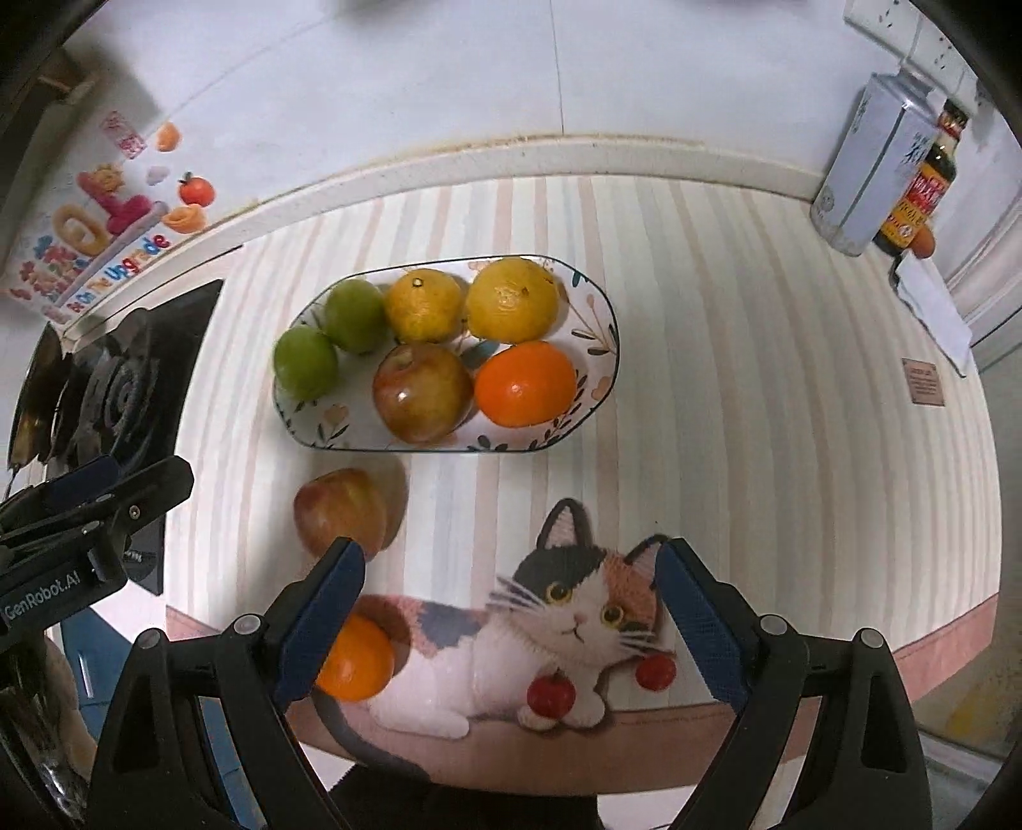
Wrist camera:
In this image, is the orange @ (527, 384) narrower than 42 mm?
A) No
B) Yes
A) No
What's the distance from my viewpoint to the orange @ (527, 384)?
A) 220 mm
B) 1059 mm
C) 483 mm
A) 220 mm
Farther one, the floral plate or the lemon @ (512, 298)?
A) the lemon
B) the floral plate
B) the floral plate
